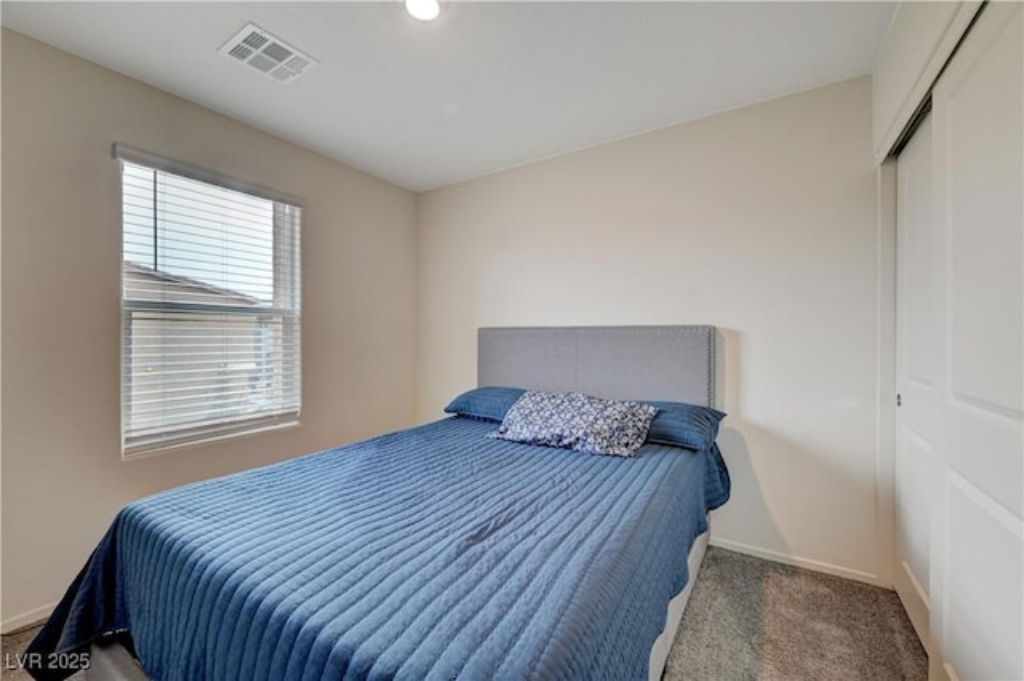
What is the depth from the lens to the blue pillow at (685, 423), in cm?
197.4
